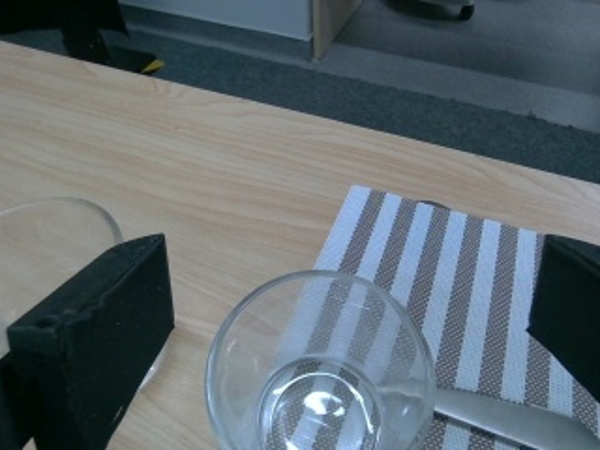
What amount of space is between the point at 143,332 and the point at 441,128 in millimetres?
1270

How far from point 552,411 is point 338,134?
23.2cm

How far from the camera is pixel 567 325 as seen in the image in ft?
0.270

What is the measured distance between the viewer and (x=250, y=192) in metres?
0.293

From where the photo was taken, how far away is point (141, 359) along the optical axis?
0.077 meters

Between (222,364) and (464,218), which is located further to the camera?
(464,218)

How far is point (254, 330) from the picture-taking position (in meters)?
0.153

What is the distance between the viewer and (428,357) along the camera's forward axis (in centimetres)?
13.1

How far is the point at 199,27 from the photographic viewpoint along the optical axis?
1.577 metres

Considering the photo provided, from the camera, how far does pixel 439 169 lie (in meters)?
0.299

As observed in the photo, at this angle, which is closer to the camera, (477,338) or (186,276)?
(477,338)

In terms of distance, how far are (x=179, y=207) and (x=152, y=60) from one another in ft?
4.693

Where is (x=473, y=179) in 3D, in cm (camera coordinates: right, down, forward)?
(12.7, -3.4, 29.2)

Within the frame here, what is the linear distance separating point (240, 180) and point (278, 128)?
2.52 inches

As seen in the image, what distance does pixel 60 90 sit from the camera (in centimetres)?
38.1

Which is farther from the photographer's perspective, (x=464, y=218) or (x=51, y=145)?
(x=51, y=145)

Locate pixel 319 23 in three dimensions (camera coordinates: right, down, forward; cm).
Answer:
(7.0, -69.4, 139.4)
